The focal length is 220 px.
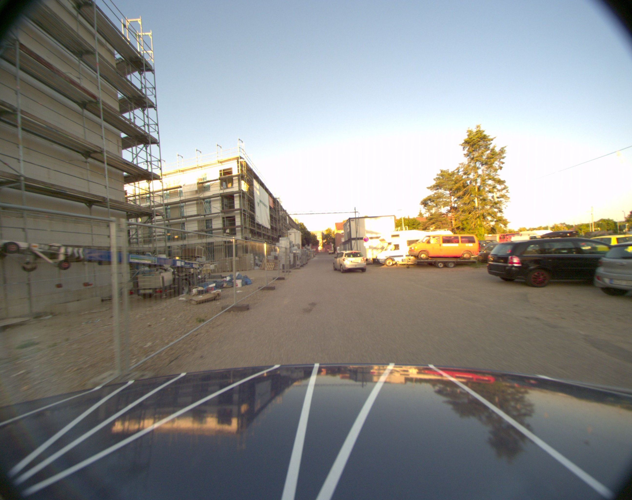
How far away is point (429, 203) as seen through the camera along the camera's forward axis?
155ft

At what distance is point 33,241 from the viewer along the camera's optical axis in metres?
7.59

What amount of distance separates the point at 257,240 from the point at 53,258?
24.4m

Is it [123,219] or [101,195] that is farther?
[123,219]

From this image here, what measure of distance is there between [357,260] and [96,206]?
13.2 m

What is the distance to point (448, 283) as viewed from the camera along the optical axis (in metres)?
10.1

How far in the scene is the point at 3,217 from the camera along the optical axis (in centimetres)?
689

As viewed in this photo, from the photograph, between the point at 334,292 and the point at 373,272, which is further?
the point at 373,272

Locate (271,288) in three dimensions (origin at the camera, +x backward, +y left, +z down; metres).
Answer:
(-10.63, 2.19, 1.72)

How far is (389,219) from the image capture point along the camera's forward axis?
95.1 feet

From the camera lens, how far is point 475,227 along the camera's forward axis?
35.1 m

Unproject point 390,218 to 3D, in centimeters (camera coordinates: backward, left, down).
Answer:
(-2903, -961, -445)

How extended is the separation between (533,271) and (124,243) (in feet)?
56.6

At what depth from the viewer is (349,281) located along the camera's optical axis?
465 inches

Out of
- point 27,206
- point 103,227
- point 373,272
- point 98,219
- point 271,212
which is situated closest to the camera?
point 27,206

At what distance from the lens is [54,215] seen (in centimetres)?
823

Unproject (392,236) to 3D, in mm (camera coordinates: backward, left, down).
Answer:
(-18945, -6436, -1330)

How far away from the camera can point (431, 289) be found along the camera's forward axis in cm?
871

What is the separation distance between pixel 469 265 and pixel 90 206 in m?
22.6

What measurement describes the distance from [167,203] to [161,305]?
2564cm

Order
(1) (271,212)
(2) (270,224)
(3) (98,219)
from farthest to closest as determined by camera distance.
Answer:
(1) (271,212) > (2) (270,224) > (3) (98,219)

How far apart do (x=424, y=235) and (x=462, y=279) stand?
859 cm

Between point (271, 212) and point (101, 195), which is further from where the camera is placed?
point (271, 212)
